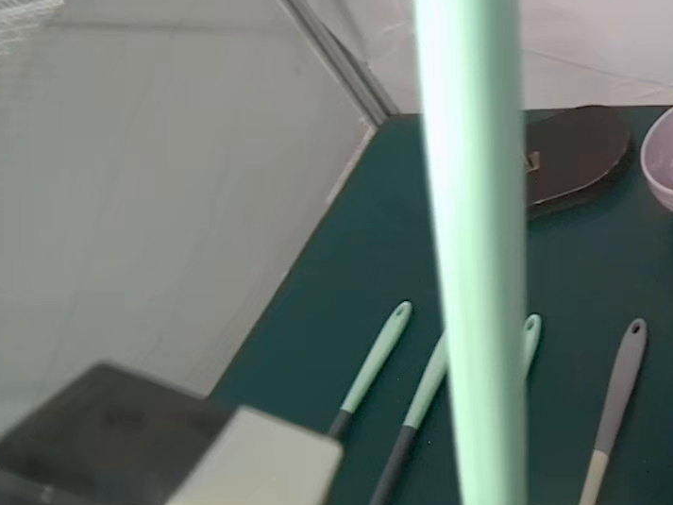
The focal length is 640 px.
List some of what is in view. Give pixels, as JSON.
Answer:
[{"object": "shaft", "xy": [474, 266]}]

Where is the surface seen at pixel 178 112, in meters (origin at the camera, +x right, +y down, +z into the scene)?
(-0.140, -0.126, 0.746)

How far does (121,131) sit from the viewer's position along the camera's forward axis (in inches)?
28.24

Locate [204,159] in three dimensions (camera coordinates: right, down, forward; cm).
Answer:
(-12.1, -8.7, 76.4)

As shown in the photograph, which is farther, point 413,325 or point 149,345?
point 149,345

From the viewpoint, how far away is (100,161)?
2.320 ft

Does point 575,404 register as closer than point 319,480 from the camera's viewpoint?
No

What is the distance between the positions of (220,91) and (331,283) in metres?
0.216

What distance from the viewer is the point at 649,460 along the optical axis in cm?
40.1

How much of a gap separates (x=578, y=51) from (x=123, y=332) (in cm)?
51.8

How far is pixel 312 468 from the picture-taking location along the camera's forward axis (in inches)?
4.61

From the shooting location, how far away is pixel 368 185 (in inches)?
32.79

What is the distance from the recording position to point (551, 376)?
49.8cm

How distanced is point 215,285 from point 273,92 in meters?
0.211

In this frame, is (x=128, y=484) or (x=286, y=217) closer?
(x=128, y=484)

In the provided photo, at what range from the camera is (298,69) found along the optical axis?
32.53 inches

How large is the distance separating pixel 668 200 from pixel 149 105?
0.505 m

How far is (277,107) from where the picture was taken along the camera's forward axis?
31.94 inches
